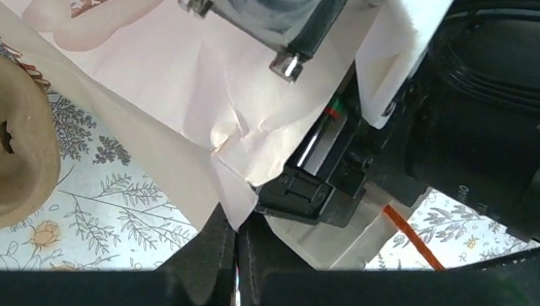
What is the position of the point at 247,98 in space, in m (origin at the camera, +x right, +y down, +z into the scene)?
(-0.006, -0.014, 0.116)

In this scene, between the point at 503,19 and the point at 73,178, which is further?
the point at 73,178

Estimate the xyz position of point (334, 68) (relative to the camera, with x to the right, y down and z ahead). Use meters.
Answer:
(0.016, -0.022, 0.113)

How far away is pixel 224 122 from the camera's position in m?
0.115

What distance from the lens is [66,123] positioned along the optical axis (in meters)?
0.326

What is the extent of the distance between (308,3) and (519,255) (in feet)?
1.654

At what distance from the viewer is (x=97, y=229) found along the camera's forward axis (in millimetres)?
336

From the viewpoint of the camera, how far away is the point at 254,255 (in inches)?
3.66

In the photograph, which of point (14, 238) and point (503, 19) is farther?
point (14, 238)

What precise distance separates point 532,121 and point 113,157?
29.1 centimetres

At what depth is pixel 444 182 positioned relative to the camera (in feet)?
0.458

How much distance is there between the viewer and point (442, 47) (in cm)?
12.9

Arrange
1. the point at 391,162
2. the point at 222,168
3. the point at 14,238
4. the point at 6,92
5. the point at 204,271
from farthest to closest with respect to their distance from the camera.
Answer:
the point at 14,238
the point at 6,92
the point at 391,162
the point at 222,168
the point at 204,271

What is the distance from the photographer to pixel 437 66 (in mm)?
131

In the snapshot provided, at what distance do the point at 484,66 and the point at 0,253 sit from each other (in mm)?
333

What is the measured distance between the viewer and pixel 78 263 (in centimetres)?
33.2

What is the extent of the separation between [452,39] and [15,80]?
0.739 feet
